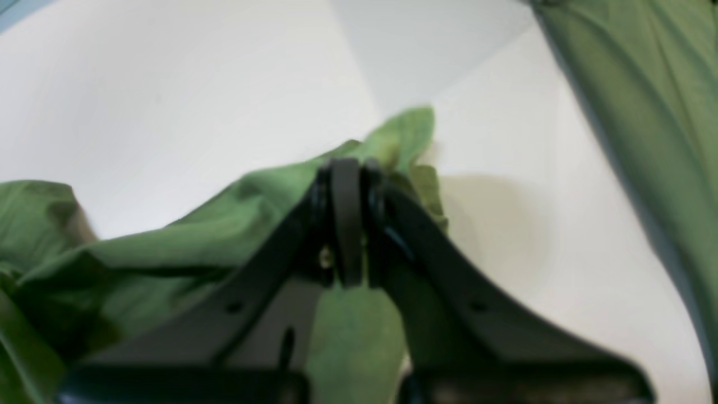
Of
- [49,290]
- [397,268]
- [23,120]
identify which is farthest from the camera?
[23,120]

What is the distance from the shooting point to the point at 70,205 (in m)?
0.22

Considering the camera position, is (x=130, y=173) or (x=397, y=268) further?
(x=130, y=173)

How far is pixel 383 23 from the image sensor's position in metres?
0.29

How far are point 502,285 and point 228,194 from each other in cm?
19.3

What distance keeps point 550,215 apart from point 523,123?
0.08 metres

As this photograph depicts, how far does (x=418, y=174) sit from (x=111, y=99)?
0.27 m

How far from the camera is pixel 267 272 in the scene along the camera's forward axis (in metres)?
0.07

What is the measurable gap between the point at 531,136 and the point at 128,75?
0.35 meters

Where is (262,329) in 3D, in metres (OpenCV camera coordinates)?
(-0.018, 0.024, 0.058)

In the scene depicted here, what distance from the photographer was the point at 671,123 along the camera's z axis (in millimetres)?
229

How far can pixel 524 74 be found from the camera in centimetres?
26.0

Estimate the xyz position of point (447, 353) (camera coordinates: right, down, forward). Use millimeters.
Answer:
(18, 31, 62)

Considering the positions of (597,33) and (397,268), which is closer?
(397,268)

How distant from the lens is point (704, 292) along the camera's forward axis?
0.19m

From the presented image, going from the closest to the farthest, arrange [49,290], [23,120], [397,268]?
[397,268]
[49,290]
[23,120]

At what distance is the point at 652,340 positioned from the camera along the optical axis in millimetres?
182

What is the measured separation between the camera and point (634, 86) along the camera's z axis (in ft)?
0.79

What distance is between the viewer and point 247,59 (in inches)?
10.81

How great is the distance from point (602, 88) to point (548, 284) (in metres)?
0.17

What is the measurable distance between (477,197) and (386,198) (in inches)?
5.73

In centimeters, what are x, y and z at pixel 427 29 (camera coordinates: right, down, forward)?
(6.2, -16.0, 28.4)

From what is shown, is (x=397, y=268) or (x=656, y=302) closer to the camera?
(x=397, y=268)
